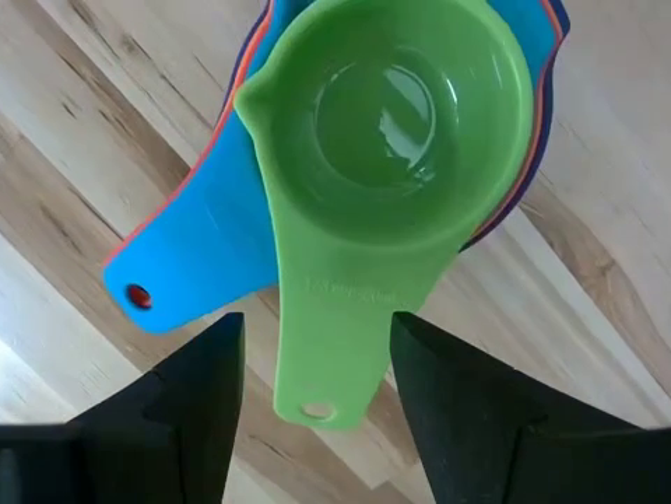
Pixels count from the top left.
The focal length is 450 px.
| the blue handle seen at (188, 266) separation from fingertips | 0.045 m |
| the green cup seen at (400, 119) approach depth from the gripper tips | 0.022 m |
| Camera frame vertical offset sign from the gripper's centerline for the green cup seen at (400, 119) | Up |
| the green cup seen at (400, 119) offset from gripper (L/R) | Right 0.019 m |
